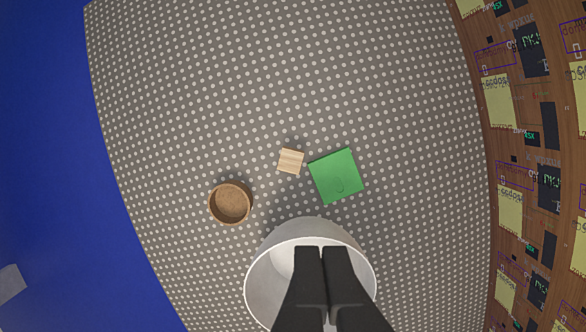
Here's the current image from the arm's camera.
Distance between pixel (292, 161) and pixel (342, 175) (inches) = 3.1
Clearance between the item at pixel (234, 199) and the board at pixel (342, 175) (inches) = 3.8
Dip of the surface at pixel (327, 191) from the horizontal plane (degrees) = 0
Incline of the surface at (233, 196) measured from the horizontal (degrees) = 0
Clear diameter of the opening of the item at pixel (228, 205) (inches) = 2.3
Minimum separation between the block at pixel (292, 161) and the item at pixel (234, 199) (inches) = 2.3
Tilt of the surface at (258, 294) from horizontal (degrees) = 85
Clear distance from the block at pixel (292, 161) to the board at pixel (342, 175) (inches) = 0.3
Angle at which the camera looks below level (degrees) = 80
